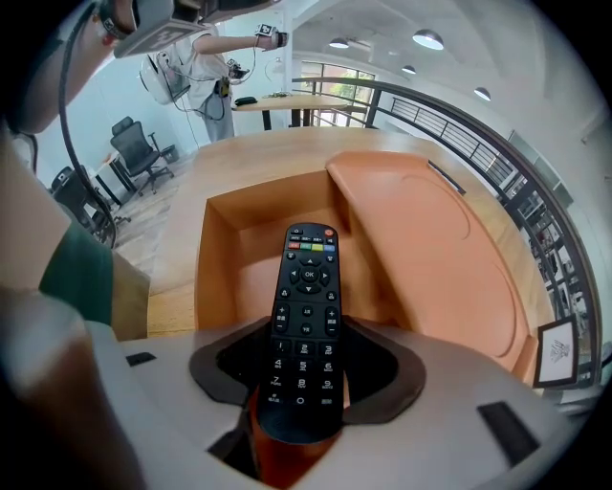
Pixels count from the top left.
Please identify which of the terracotta rectangular container at (226,225) and the slim black button-covered remote control at (306,326) is nearest the camera.
Answer:
The slim black button-covered remote control
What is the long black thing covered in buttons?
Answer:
It is a remote control.
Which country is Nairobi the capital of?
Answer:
Kenya
depth of the spot at pixel (237,281)
Give it in m. A rough figure will do.
Answer:
About 0.13 meters
Give me the depth of the spot at pixel (221,266). Give it in m. A rough figure will do.
Answer:
About 0.12 meters
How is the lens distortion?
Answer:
The view is strongly curved like a fisheye, with dark rounded corners.
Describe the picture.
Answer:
A gripper holds a black remote control over an open orange box on a wooden table, with office chairs, a railing and a person in the background.
